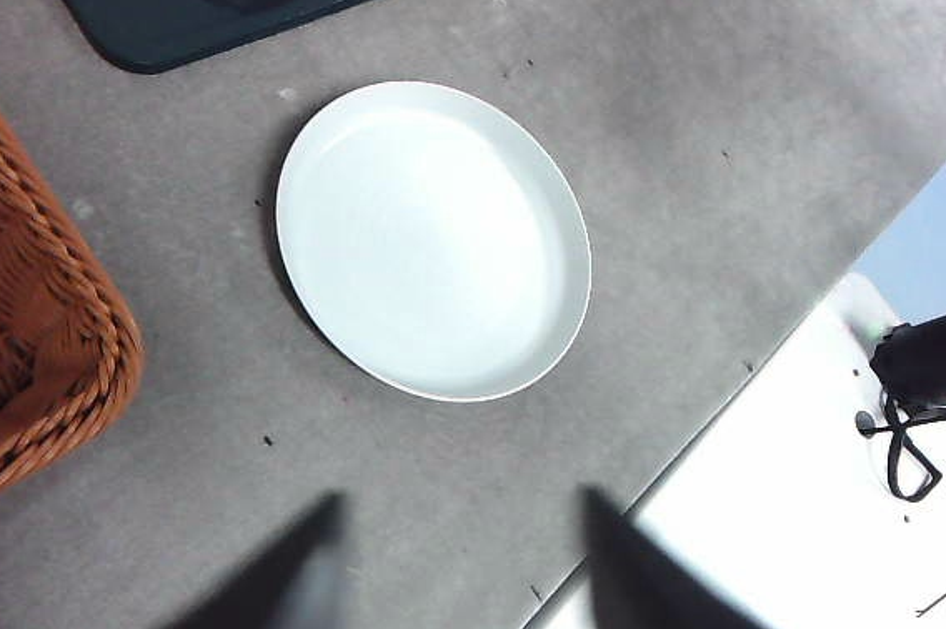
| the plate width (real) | 18.8 cm |
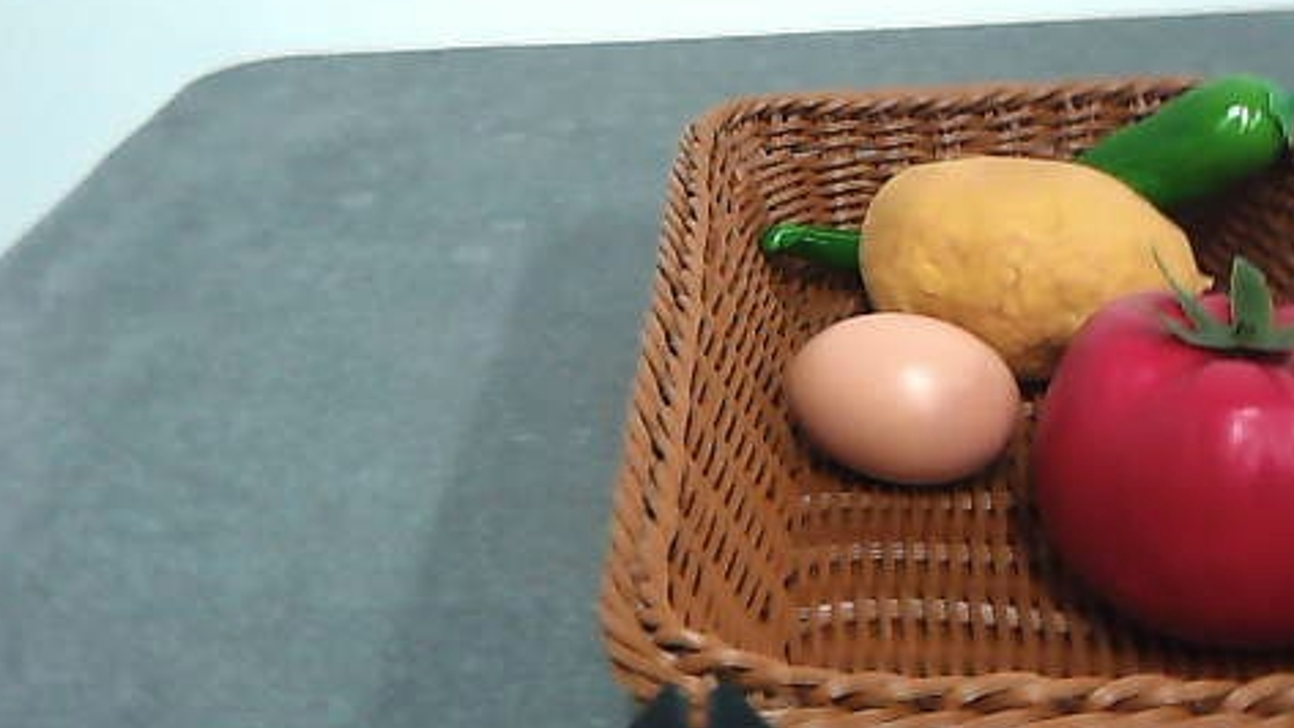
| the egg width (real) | 5.8 cm |
